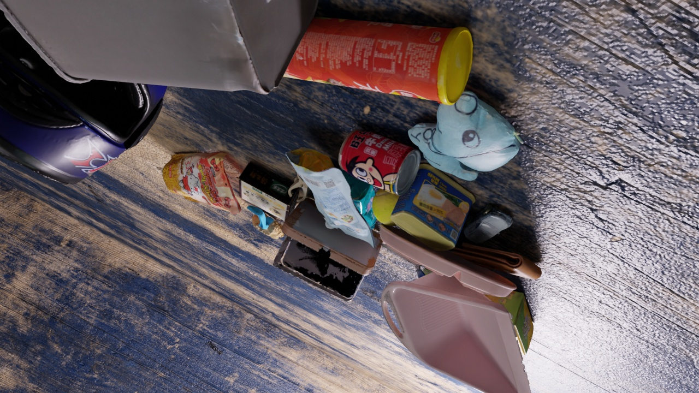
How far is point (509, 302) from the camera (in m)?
0.972
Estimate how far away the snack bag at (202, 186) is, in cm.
105.4
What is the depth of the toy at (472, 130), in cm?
57.5
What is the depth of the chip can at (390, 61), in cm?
51.4
